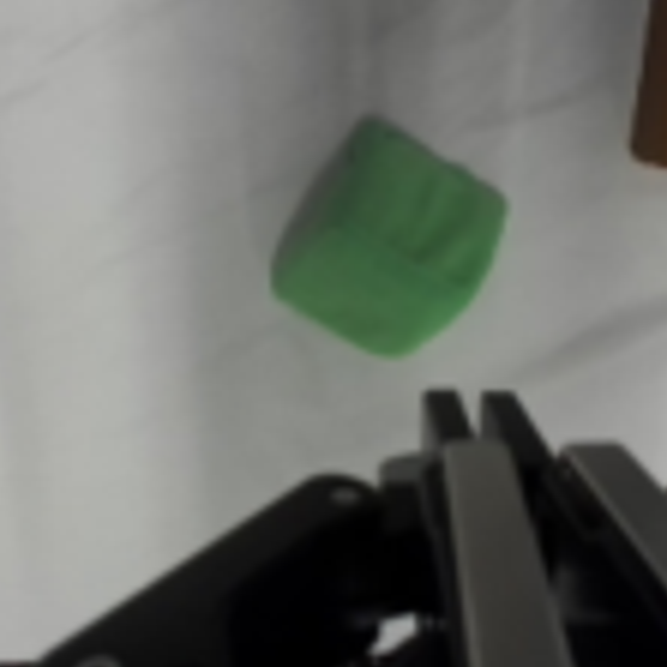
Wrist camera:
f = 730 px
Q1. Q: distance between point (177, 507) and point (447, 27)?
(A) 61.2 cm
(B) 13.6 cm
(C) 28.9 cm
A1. C

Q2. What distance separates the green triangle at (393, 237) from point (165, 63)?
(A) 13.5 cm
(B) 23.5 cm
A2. A

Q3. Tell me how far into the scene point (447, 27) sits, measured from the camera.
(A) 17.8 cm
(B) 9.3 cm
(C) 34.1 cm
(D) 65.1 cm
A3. C

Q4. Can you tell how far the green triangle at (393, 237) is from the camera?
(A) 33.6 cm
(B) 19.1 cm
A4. A

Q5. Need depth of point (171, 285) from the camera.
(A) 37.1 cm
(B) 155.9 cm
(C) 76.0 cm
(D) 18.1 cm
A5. A

